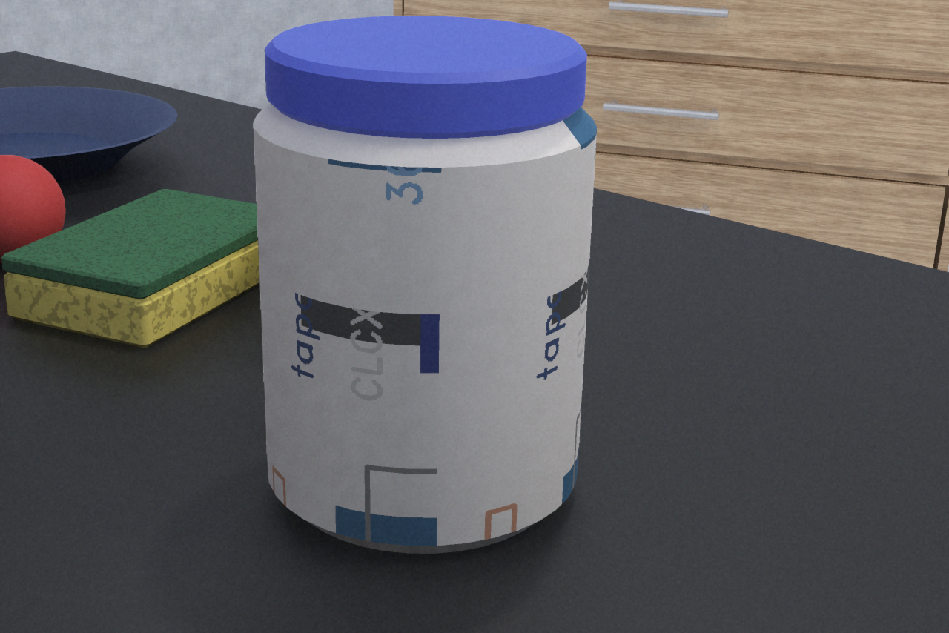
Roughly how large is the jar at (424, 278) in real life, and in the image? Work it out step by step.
Real span ≈ 14.0 cm
Opposite edges: (424, 15), (424, 553)
Span in pixels = 553 − 15 = 538 px
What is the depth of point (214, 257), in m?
0.49
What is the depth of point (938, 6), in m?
1.75
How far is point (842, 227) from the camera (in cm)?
188.8
